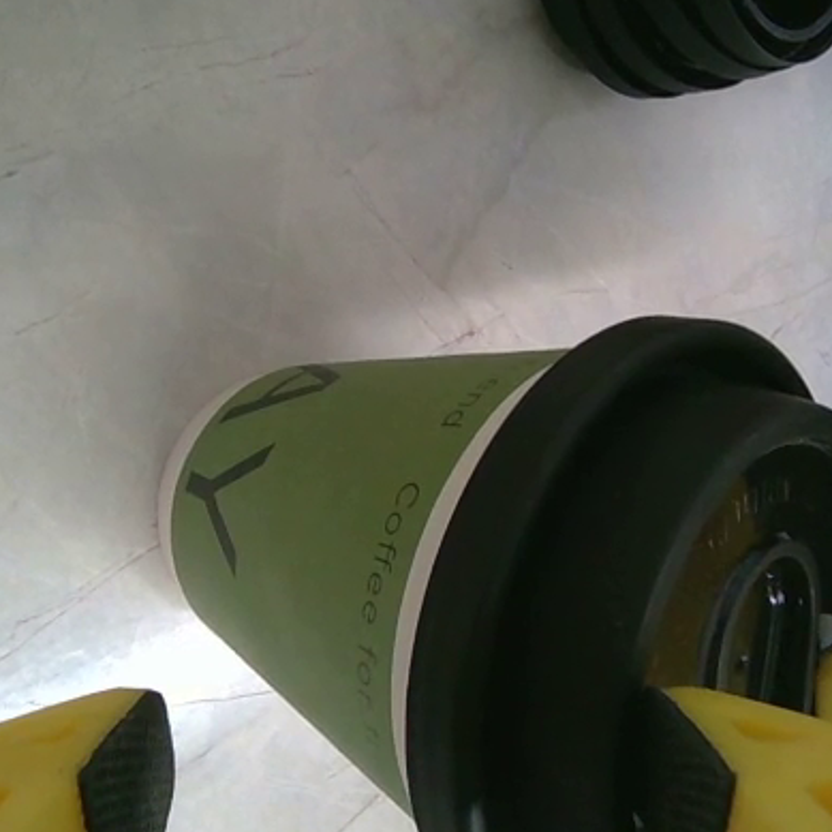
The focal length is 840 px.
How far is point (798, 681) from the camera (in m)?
0.115
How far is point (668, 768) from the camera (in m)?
0.083
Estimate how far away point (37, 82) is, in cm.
15.5
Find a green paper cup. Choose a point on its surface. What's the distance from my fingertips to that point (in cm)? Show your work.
Where the fingertips would meet: at (401, 731), depth ≈ 9.3 cm
Green paper cup: at (460, 555), depth ≈ 9.5 cm
Forward = object depth − fingertip depth = 9.5 − 9.3 = 0.2 cm
Right of the fingertips ≈ 0.7 cm
Down from the fingertips ≈ -1.9 cm
Total distance = √(forward² + right² + down²) = √(0.2² + 0.7² + (-1.9)²) = 2.0 cm
